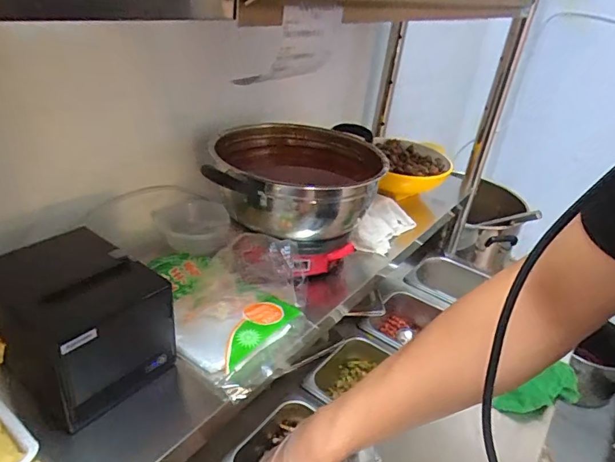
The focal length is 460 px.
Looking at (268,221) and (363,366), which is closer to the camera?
(268,221)

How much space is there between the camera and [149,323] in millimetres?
459

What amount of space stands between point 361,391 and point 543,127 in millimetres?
1825

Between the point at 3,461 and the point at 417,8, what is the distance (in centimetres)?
52.9

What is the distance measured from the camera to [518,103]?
5.859 feet

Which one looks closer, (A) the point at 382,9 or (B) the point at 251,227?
(A) the point at 382,9

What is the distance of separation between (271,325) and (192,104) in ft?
1.06

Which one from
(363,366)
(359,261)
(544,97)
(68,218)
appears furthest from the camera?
(544,97)

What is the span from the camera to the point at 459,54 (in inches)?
60.27

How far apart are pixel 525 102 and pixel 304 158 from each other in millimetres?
1408

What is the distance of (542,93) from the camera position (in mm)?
1785

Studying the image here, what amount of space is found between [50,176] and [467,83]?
150.3 cm

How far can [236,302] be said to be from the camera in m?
0.56

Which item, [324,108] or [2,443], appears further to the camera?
[324,108]

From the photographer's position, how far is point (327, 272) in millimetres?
678

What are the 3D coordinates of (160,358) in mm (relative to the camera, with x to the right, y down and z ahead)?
(-156, 135, 482)

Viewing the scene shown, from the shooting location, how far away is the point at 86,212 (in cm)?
59.9

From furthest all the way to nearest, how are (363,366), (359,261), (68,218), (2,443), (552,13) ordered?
1. (552,13)
2. (363,366)
3. (359,261)
4. (68,218)
5. (2,443)

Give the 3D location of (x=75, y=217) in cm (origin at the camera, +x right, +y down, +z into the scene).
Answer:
(-30.2, -1.7, 59.1)

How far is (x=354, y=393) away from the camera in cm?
42.8

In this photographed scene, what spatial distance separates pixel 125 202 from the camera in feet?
2.11

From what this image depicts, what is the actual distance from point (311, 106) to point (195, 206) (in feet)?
1.53

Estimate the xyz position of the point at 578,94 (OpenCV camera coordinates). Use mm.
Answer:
(1084, -548, 1824)
